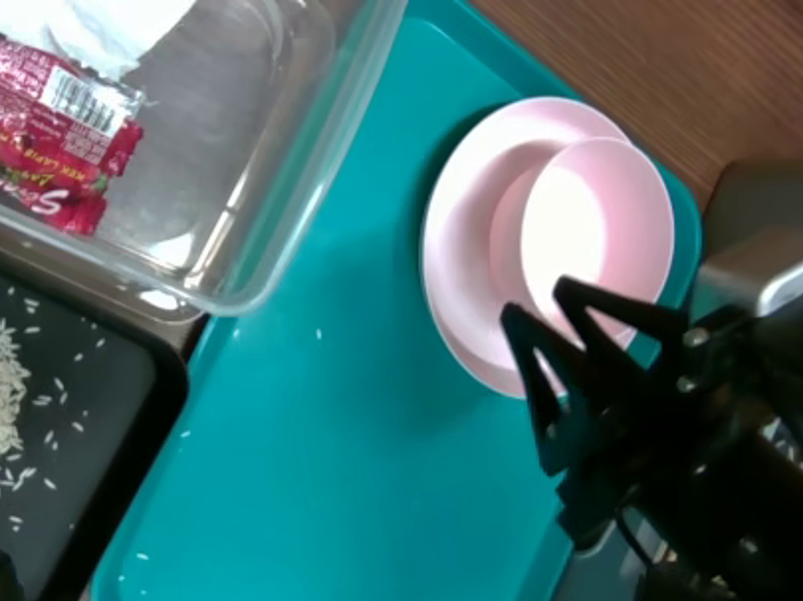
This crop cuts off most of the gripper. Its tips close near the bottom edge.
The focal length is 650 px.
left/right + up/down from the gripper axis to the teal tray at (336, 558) right: 2 mm / down: 215 mm
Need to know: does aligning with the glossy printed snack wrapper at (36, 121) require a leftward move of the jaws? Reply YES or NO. YES
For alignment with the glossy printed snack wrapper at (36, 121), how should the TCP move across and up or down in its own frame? left: 126 mm / up: 43 mm
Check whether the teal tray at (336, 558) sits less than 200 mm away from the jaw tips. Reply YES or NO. NO
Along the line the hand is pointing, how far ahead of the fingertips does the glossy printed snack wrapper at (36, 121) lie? 218 mm
